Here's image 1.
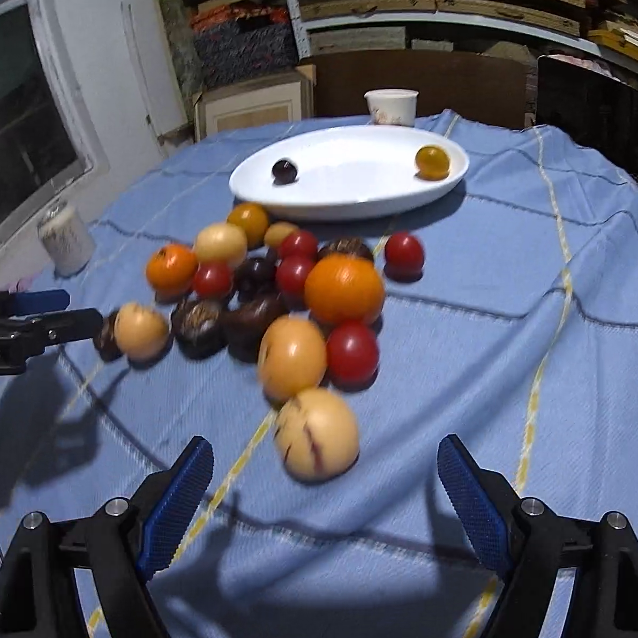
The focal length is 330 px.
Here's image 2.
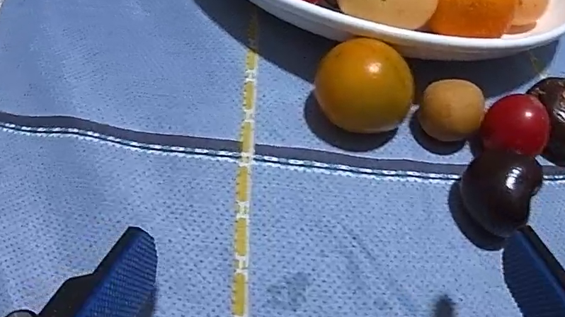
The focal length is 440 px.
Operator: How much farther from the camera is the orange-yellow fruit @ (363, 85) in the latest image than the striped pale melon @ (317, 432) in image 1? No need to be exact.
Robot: 24 mm
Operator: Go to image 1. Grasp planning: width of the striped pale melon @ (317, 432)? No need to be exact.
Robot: 36 mm
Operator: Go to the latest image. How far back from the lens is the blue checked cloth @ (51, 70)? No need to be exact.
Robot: 175 mm
